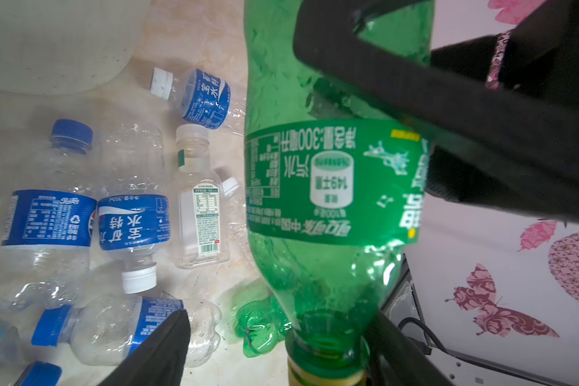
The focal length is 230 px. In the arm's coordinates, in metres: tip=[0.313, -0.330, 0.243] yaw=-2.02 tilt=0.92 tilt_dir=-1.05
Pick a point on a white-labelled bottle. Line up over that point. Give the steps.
White-labelled bottle: pixel (201, 245)
Spot straight below the gripper: (272, 325)
Gap right in the picture ≈ 0.030 m, after correcting for the viewing angle (in raw pixels, the point is left of the landing spot)
Gap up in the picture ≈ 0.038 m
Picture right, in the arm's axes = (cos(yaw), sin(yaw)) = (cos(-2.02), sin(-2.02)) = (-0.434, -0.901)
Picture up, in the arm's axes = (-sin(yaw), cos(yaw)) = (0.901, -0.434)
Move = gap right · picture right + gap up · picture up = 0.030 · (-0.434, -0.901) + 0.038 · (0.901, -0.434) = (0.021, -0.044) m
Target = tip + move = (0.313, -0.330) + (0.021, -0.044) = (0.334, -0.374) m
Length of the move = √(0.021² + (-0.044)²) = 0.049 m
Lined up already (within 0.02 m)? 0.049 ≥ 0.02, so no
